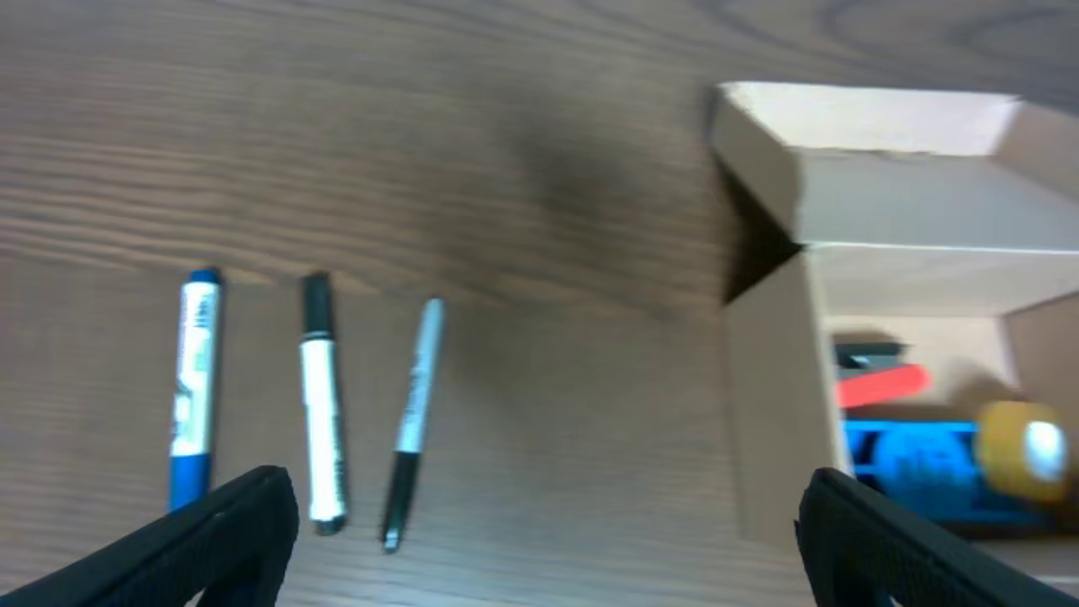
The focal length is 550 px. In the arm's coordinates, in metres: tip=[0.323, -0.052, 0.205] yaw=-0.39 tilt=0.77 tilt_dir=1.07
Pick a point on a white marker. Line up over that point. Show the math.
White marker: pixel (316, 346)
Spot straight below the gripper: (498, 484)
Offset right in the picture ≈ -0.103 m
Offset up in the picture ≈ 0.071 m
Picture right, in the arm's axes = (cos(yaw), sin(yaw)) = (cos(-0.39), sin(-0.39)) = (0.925, -0.380)
Picture up, in the arm's axes = (-sin(yaw), cos(yaw)) = (0.380, 0.925)
Move = offset right × picture right + offset up × picture up = -0.103 × (0.925, -0.380) + 0.071 × (0.380, 0.925) = (-0.068, 0.105) m
Target = tip + move = (0.323, -0.052) + (-0.068, 0.105) = (0.255, 0.053) m
Distance to move = √((-0.068)² + 0.105²) = 0.125 m
Already lined up (within 0.02 m)? 0.125 ≥ 0.02, so no
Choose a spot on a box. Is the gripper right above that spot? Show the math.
Box: pixel (916, 182)
Spot straight below the gripper: (498, 484)
Offset right in the picture ≈ 0.232 m
Offset up in the picture ≈ 0.167 m
Picture right, in the arm's axes = (cos(yaw), sin(yaw)) = (cos(-0.39), sin(-0.39)) = (0.925, -0.380)
Picture up, in the arm's axes = (-sin(yaw), cos(yaw)) = (0.380, 0.925)
Move = offset right × picture right + offset up × picture up = 0.232 × (0.925, -0.380) + 0.167 × (0.380, 0.925) = (0.278, 0.066) m
Target = tip + move = (0.323, -0.052) + (0.278, 0.066) = (0.601, 0.014) m
Distance to move = √(0.278² + 0.066²) = 0.286 m
Lined up (within 0.02 m)? 0.286 ≥ 0.02, so no
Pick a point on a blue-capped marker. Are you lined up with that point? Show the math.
Blue-capped marker: pixel (199, 294)
Spot straight below the gripper: (498, 484)
Offset right in the picture ≈ -0.169 m
Offset up in the picture ≈ 0.098 m
Picture right, in the arm's axes = (cos(yaw), sin(yaw)) = (cos(-0.39), sin(-0.39)) = (0.925, -0.380)
Picture up, in the arm's axes = (-sin(yaw), cos(yaw)) = (0.380, 0.925)
Move = offset right × picture right + offset up × picture up = -0.169 × (0.925, -0.380) + 0.098 × (0.380, 0.925) = (-0.119, 0.155) m
Target = tip + move = (0.323, -0.052) + (-0.119, 0.155) = (0.204, 0.103) m
Distance to move = √((-0.119)² + 0.155²) = 0.195 m
Lined up (within 0.02 m)? 0.195 ≥ 0.02, so no
